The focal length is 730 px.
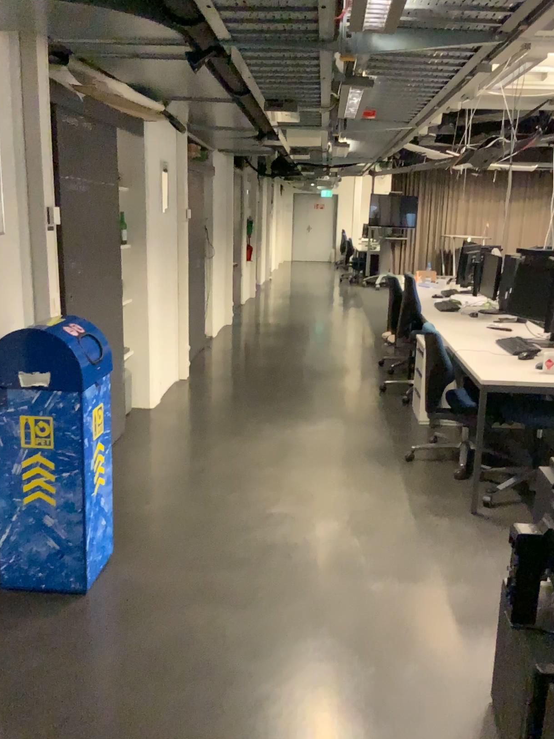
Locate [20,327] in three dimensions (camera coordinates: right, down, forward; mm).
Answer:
(-1084, -178, 3089)

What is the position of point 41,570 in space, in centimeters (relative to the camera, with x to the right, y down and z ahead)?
(-95, 81, 293)

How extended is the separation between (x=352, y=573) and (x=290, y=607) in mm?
395

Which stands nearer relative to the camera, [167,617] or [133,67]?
[167,617]

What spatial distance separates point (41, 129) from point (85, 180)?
2.78 ft

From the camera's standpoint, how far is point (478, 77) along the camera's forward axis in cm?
325

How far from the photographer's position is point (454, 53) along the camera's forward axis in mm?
2784

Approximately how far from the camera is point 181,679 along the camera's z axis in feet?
7.91

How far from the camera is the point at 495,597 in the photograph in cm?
297

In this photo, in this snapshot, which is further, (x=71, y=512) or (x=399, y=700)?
(x=71, y=512)

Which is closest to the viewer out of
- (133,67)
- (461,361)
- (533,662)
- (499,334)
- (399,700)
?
(533,662)

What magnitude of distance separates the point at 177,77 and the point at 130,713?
329cm

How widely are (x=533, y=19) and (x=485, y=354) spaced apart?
2262mm

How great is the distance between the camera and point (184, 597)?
2.93 m

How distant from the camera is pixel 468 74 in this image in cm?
317

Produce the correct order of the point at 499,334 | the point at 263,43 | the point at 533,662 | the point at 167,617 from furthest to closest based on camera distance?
the point at 499,334 > the point at 167,617 > the point at 263,43 > the point at 533,662

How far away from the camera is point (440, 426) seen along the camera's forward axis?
4.94 m

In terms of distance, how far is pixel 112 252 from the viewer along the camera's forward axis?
4407 mm

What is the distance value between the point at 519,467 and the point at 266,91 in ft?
8.20

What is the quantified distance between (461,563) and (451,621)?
1.69 ft

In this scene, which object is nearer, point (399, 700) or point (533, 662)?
point (533, 662)

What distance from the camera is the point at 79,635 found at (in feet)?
8.69

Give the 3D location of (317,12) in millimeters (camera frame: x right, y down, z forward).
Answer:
(123, -1065, 2189)
